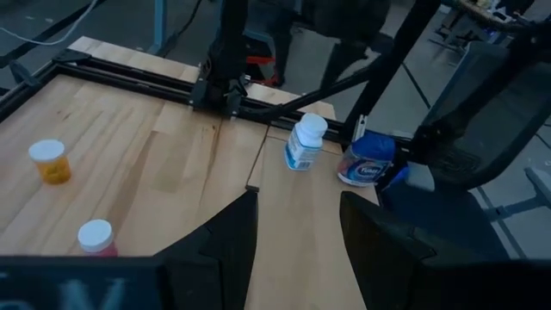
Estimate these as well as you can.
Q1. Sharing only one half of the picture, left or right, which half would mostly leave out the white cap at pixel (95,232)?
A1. Right

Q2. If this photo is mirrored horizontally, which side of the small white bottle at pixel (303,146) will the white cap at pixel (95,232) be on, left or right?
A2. Right

